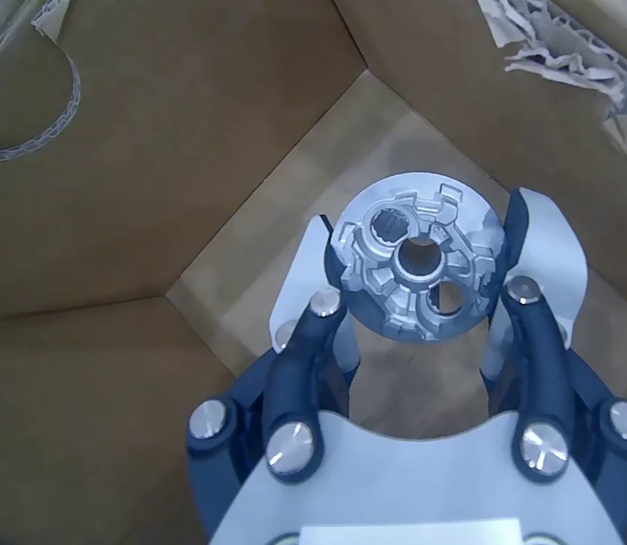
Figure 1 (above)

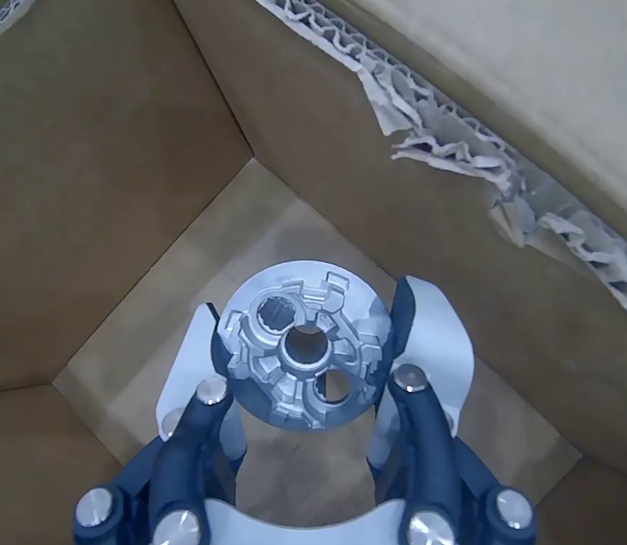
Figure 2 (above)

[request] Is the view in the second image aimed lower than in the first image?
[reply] no
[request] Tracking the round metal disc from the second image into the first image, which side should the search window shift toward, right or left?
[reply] right
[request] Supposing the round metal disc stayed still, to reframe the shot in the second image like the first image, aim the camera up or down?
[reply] down
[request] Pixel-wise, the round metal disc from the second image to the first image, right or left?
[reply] right
